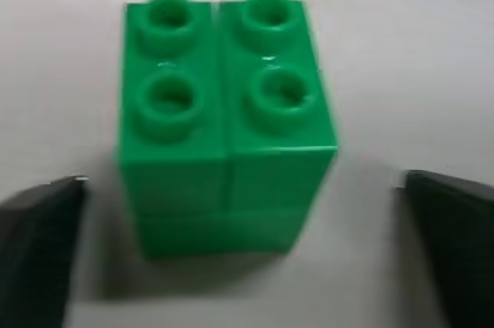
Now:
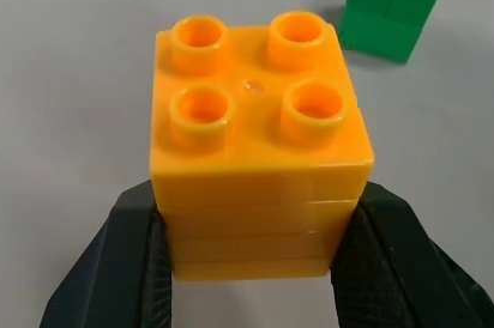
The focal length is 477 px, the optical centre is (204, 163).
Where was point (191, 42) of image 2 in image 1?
moved
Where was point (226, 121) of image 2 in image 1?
moved
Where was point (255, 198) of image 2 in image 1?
moved
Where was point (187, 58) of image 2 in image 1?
moved
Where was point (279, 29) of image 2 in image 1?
moved
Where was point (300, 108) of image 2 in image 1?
moved
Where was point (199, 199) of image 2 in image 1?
moved
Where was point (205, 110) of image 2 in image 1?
moved
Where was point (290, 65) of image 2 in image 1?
moved
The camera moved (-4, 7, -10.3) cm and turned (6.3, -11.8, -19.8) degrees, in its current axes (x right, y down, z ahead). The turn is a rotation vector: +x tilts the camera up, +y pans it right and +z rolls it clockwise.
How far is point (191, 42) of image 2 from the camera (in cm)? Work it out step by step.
Same point in image 1: it moved, so can't triangulate
Depth ≈ 8.3 cm
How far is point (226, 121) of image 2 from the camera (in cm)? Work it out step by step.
Same point in image 1: it moved, so can't triangulate
Depth ≈ 6.8 cm
